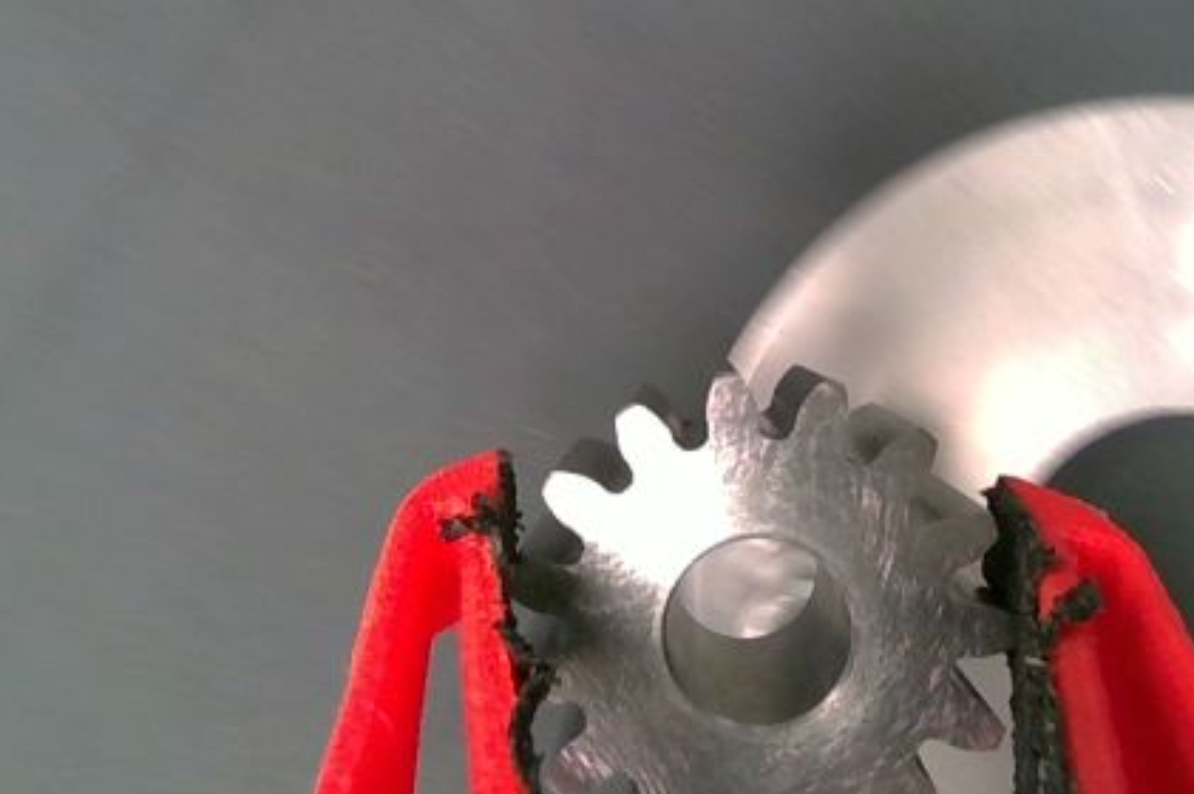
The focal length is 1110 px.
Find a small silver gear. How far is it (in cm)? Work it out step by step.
Location: (767, 727)
Edge pixels: (565, 633), (1005, 633)
Size in the image = 1005 - 565 = 440 px
Physical size ≈ 3.5 cm
Distance = focal length × physical size / size in the image = 1110 × 3.5 / 440 = 8.8 cm
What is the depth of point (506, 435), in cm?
16.3
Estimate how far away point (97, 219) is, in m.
0.170
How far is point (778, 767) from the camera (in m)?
0.086
